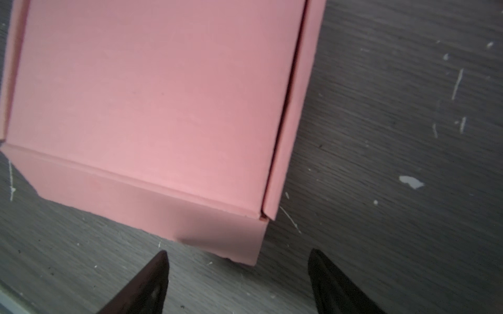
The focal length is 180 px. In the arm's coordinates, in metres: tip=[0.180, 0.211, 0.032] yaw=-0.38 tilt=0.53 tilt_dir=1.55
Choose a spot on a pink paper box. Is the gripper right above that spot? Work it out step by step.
Pink paper box: pixel (152, 99)
Where the gripper would land: (245, 239)
Error right in the image ≈ -0.035 m
Error up in the image ≈ 0.075 m
Image right, in the arm's axes = (cos(yaw), sin(yaw)) = (cos(-0.38), sin(-0.38)) = (0.929, -0.371)
Image up, in the arm's axes = (-sin(yaw), cos(yaw)) = (0.371, 0.929)
Move = error right × image right + error up × image up = -0.035 × (0.929, -0.371) + 0.075 × (0.371, 0.929) = (-0.005, 0.083) m
New position = tip + move = (0.180, 0.211) + (-0.005, 0.083) = (0.175, 0.294) m
Distance to move = √((-0.005)² + 0.083²) = 0.083 m
Lined up (within 0.02 m)? 0.083 ≥ 0.02, so no
